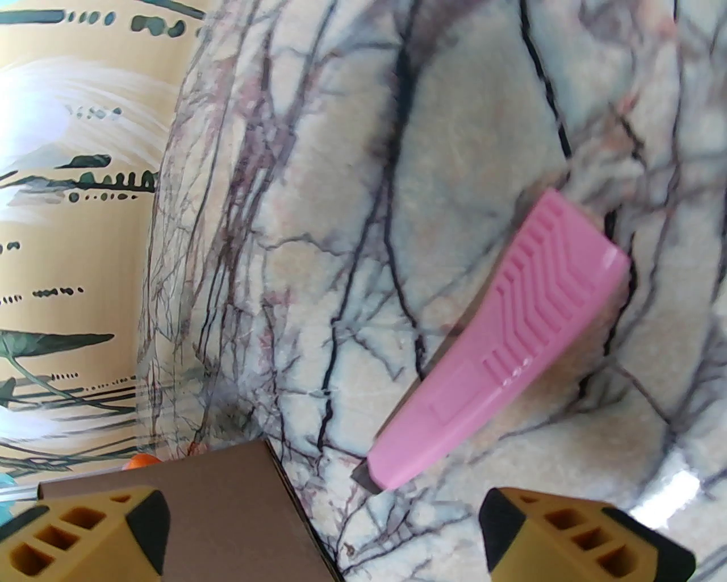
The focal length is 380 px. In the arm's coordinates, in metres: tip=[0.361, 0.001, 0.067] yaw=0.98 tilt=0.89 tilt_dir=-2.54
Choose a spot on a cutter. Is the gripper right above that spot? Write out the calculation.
Cutter: pixel (499, 352)
Where the gripper would land: (456, 410)
Offset right in the picture ≈ 0.014 m
Offset up in the picture ≈ 0.025 m
Picture right, in the arm's axes = (cos(yaw), sin(yaw)) = (cos(0.98), sin(0.98)) = (0.557, 0.830)
Picture up, in the arm's axes = (-sin(yaw), cos(yaw)) = (-0.830, 0.557)
Move = offset right × picture right + offset up × picture up = 0.014 × (0.557, 0.830) + 0.025 × (-0.830, 0.557) = (-0.013, 0.026) m
Target = tip + move = (0.361, 0.001) + (-0.013, 0.026) = (0.348, 0.027) m
Distance to move = √((-0.013)² + 0.026²) = 0.029 m
Lined up (within 0.02 m)? 0.029 ≥ 0.02, so no
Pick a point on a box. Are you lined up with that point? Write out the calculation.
Box: pixel (227, 512)
Where the gripper would land: (456, 410)
Offset right in the picture ≈ -0.117 m
Offset up in the picture ≈ -0.107 m
Picture right, in the arm's axes = (cos(yaw), sin(yaw)) = (cos(0.98), sin(0.98)) = (0.557, 0.830)
Picture up, in the arm's axes = (-sin(yaw), cos(yaw)) = (-0.830, 0.557)
Move = offset right × picture right + offset up × picture up = -0.117 × (0.557, 0.830) + (-0.107) × (-0.830, 0.557) = (0.024, -0.157) m
Target = tip + move = (0.361, 0.001) + (0.024, -0.157) = (0.385, -0.156) m
Distance to move = √(0.024² + (-0.157)²) = 0.159 m
Lined up (within 0.02 m)? 0.159 ≥ 0.02, so no
